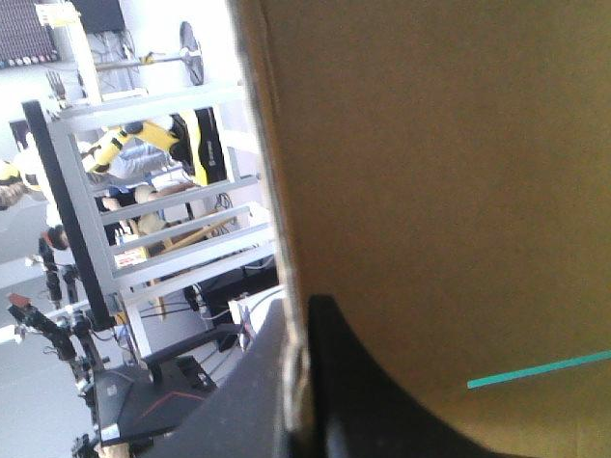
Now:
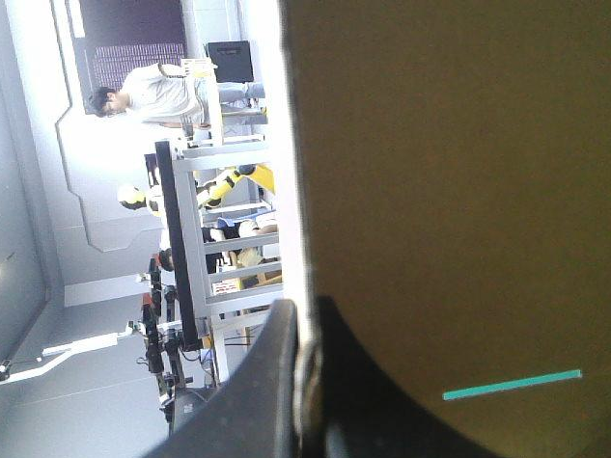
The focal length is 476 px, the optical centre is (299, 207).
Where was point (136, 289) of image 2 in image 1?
[28, 274]
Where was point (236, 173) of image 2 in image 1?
[123, 133]
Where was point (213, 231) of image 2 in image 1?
[106, 200]
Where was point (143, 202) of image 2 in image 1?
[17, 176]
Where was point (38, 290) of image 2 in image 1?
out of view
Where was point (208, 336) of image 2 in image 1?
[121, 312]
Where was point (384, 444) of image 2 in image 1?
on the gripper
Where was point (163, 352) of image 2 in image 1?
[72, 336]
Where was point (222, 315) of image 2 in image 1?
[132, 288]
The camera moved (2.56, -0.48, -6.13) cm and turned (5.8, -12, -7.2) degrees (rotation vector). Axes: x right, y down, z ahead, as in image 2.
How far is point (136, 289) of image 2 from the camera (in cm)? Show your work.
In image 1: (28, 274)
Lens distortion: small
Without the rotation = (28, 274) rotated by (-5.8, 12, 7.2) degrees = (136, 289)
Shift in x = 136 − 136 = 0 px, too small to triangulate
Depth ≈ 496.6 cm
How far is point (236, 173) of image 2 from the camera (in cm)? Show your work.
In image 1: (123, 133)
Lens distortion: small
Without the rotation = (123, 133) rotated by (-5.8, 12, 7.2) degrees = (238, 170)
Shift in y = 170 − 173 = -3 px, too small to triangulate
Depth ≈ 362.7 cm
